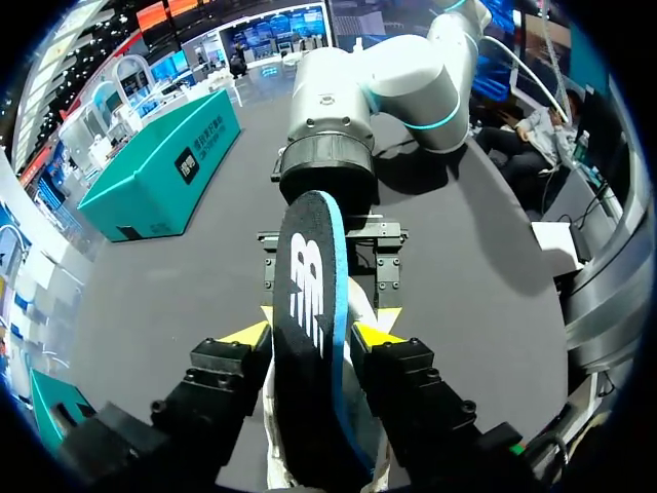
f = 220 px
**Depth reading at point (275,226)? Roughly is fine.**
12 inches

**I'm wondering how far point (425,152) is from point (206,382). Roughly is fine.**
18 inches

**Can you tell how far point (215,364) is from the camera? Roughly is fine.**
3 inches

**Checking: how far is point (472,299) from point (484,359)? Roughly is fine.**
3 inches

